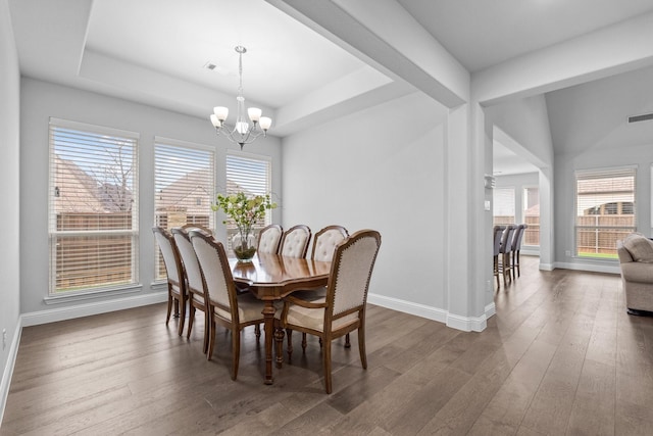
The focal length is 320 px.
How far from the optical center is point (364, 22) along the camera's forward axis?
2.05 m

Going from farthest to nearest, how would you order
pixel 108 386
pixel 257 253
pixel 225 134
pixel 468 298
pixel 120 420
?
pixel 225 134 > pixel 257 253 > pixel 468 298 > pixel 108 386 > pixel 120 420

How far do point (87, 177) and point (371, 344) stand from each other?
12.5ft

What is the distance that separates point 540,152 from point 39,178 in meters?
7.76

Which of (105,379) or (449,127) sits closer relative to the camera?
(105,379)

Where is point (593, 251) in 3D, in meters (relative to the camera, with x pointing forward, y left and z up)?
(6.91, -5.85, -0.74)

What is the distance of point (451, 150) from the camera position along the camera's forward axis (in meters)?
3.41

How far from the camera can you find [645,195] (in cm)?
621

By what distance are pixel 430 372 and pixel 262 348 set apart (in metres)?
1.41

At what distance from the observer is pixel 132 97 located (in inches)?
157

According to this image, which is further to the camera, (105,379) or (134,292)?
(134,292)

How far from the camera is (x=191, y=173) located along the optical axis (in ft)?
15.4

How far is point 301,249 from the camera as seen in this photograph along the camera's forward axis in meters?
3.54

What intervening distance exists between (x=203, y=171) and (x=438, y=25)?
368cm

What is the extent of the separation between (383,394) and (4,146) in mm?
3117

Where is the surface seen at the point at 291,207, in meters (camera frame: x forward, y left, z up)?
(5.70, 0.64, 0.18)

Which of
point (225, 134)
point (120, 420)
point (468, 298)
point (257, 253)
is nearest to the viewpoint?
point (120, 420)

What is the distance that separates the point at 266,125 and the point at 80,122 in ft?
7.42

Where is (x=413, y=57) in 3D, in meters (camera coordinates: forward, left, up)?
(2.50, -0.69, 1.27)

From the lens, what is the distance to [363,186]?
14.8 ft

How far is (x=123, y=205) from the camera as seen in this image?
4109mm

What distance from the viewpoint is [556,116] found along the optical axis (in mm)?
6410

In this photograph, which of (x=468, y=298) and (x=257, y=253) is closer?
(x=468, y=298)
